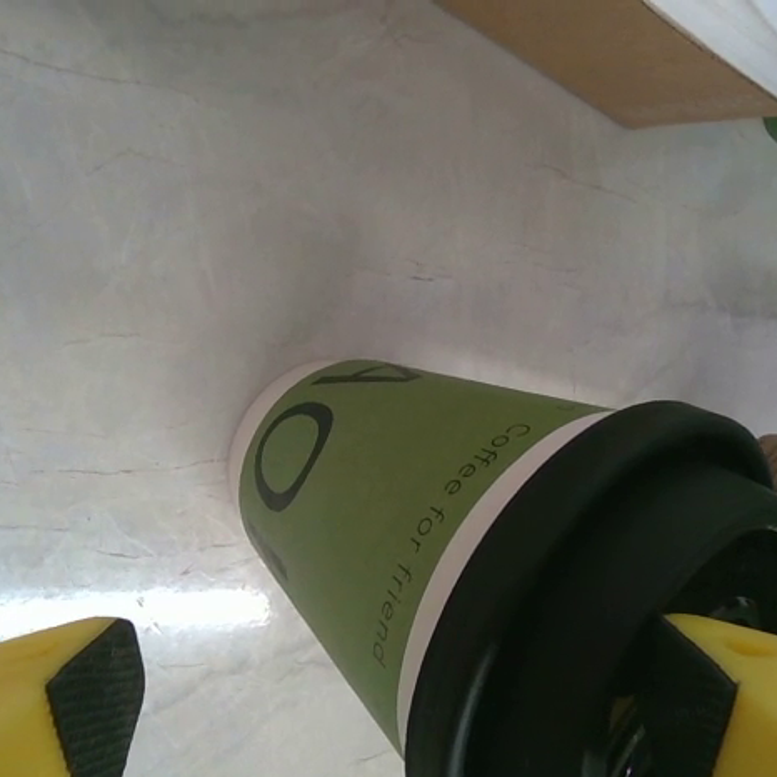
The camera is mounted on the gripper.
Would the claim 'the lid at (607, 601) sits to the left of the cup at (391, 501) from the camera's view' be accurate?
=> no
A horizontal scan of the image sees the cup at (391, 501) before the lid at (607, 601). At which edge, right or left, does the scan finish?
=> right
